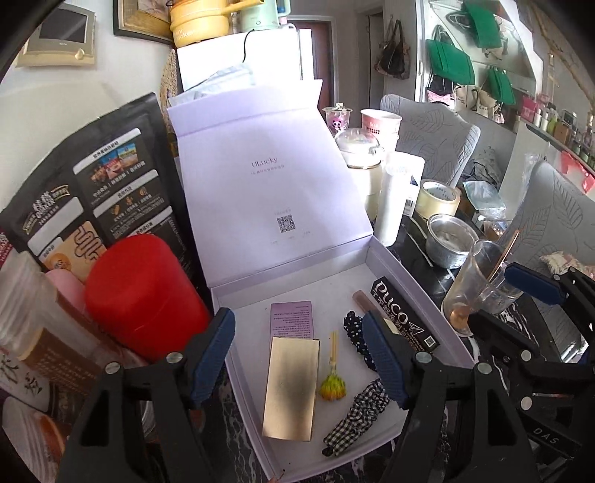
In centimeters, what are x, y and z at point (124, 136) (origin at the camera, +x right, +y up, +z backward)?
(-18.4, 12.3, -16.8)

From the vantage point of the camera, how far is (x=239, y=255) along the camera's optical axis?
0.856 ft

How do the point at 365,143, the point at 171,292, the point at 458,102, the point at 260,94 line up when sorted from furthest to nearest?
the point at 458,102 → the point at 365,143 → the point at 260,94 → the point at 171,292

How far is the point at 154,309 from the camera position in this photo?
0.148 metres

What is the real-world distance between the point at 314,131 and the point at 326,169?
68 mm

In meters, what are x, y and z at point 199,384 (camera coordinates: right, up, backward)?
(-0.034, -0.047, -0.066)

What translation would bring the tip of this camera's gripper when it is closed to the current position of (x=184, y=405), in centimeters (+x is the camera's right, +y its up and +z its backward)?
(-3.5, -1.4, 7.7)

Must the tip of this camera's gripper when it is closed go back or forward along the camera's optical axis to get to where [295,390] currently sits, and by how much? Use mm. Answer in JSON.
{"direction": "forward", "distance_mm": 42}

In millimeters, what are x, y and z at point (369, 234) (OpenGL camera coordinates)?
(98, 23, -297)

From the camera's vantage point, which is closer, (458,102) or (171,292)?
(171,292)

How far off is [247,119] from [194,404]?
343mm

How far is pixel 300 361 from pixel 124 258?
0.181 meters

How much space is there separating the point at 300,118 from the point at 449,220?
0.301 meters

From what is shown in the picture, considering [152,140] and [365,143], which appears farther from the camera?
[365,143]

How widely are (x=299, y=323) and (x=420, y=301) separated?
0.145 meters

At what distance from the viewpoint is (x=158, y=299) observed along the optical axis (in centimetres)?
15.2

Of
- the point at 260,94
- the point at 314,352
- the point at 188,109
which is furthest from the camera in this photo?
the point at 260,94

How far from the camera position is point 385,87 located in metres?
1.799

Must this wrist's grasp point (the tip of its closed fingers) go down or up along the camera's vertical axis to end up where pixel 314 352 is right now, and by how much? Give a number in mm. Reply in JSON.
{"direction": "down", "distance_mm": 56}

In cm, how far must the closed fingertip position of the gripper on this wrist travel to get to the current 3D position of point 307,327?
13.3

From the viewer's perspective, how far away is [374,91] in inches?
86.06

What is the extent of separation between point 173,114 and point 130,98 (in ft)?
1.378

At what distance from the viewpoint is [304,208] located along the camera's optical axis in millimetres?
283

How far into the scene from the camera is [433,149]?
52.9 cm

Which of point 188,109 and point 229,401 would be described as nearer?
point 229,401

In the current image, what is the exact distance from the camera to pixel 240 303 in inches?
11.26

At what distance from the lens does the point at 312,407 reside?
0.541ft
